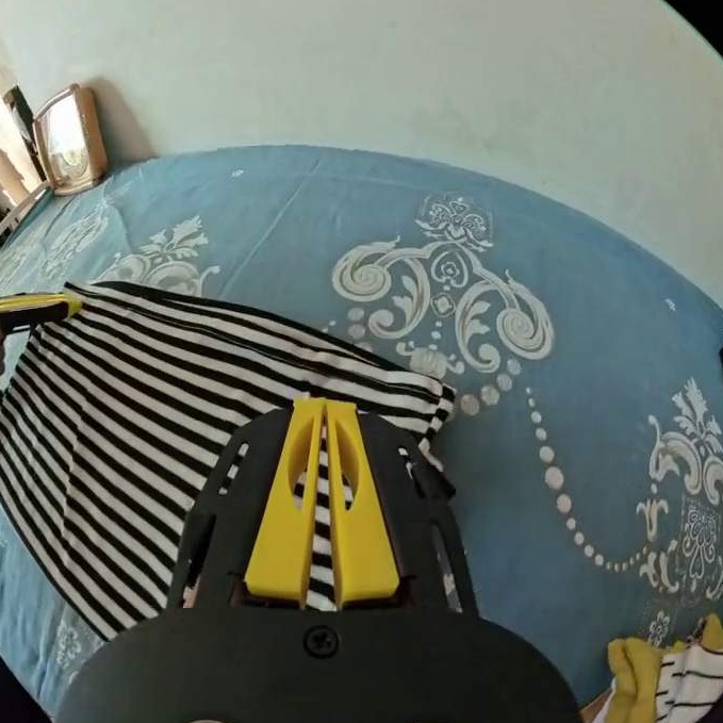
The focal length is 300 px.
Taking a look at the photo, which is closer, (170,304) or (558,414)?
(558,414)

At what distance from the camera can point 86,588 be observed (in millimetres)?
171

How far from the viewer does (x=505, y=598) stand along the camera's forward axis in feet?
0.67

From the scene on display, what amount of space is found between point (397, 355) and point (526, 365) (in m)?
0.16

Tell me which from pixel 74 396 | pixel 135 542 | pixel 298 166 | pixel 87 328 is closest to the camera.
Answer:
pixel 135 542

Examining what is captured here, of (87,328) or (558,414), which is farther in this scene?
(87,328)

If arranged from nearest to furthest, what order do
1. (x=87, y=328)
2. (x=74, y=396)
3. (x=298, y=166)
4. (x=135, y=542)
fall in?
(x=135, y=542)
(x=74, y=396)
(x=87, y=328)
(x=298, y=166)

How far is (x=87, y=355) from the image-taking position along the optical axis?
0.34 m

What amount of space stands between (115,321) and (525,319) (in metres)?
0.60

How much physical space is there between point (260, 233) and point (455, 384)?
38.8cm

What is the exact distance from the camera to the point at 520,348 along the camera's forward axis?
347 mm

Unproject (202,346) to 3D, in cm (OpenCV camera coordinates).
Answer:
(-19.2, -2.3, 33.2)

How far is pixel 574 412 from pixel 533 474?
3.95 inches

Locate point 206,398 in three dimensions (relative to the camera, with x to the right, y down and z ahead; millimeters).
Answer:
(-172, 38, 299)

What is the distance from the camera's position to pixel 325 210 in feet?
1.61

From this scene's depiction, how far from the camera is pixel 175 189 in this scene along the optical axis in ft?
1.96

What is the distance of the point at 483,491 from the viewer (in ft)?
0.85

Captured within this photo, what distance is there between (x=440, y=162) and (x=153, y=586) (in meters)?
0.88

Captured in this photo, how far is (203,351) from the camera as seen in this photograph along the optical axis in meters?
0.33

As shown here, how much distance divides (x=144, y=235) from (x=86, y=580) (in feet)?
2.06

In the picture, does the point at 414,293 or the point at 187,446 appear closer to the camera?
the point at 187,446

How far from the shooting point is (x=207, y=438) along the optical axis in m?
0.27

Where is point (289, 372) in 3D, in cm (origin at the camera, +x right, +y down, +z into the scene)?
(-7.6, 1.0, 30.6)
